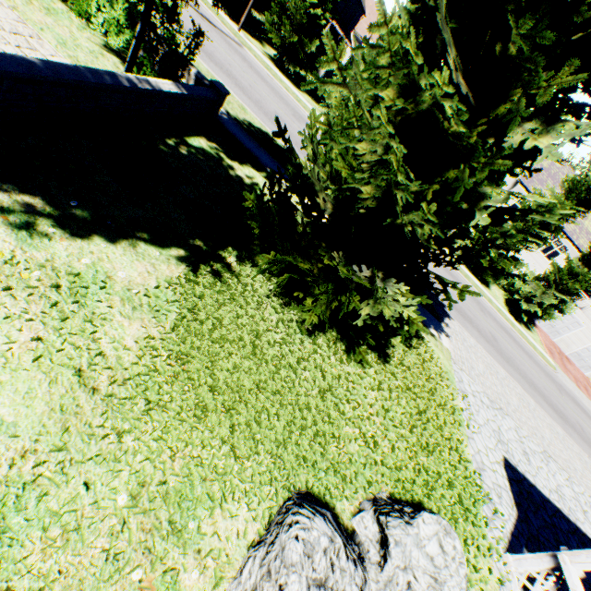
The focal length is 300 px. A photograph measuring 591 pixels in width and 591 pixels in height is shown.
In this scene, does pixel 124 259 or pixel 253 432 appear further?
pixel 124 259

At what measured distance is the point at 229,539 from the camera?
9.91ft

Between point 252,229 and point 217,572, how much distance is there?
226 inches

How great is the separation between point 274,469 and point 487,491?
5.89m

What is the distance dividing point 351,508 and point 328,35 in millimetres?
6283

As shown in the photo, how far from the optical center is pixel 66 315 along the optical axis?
330 centimetres

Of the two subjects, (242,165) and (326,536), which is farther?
(242,165)

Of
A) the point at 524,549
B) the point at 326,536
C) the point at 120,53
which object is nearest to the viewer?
the point at 326,536

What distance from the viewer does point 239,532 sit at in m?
3.16

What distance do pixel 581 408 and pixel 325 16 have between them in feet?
106

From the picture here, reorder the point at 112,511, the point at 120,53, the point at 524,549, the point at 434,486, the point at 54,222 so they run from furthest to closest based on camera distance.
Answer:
1. the point at 120,53
2. the point at 524,549
3. the point at 434,486
4. the point at 54,222
5. the point at 112,511

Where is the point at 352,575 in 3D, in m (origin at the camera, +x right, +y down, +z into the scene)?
(0.58, 2.84, 3.00)

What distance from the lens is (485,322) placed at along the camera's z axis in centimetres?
1711

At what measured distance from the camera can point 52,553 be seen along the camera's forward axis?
2.24 metres

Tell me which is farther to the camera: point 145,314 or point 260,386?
point 260,386

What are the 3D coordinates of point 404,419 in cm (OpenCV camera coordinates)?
(232, 265, 631)

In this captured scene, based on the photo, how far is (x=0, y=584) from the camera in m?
2.05

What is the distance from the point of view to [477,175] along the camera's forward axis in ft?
11.0

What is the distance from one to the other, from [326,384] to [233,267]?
276cm

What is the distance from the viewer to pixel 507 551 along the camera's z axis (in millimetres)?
5957

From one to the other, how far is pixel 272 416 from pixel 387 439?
2.62 m

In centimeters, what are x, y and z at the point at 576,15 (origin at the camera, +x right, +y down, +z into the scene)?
(254, -253, 267)

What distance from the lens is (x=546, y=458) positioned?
10.5 m
